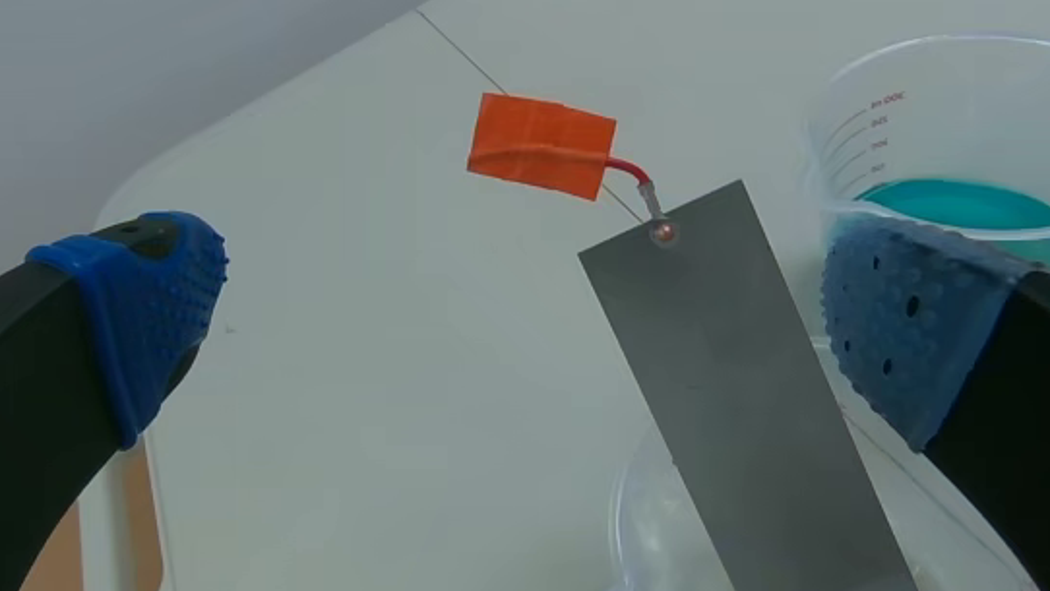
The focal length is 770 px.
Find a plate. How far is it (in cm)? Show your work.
Pixel: (758, 404)
Edge pixels: (691, 495), (845, 426)
Size in the image = sqrt((845 - 691)^2 + (495 - 426)^2) = 169 px
True size: about 4.4 cm
Depth = focal length * true size / size in the image = 770 * 4.4 / 169 = 20.0 cm
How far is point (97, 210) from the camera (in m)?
0.691
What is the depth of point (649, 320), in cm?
19.6
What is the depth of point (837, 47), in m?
0.393
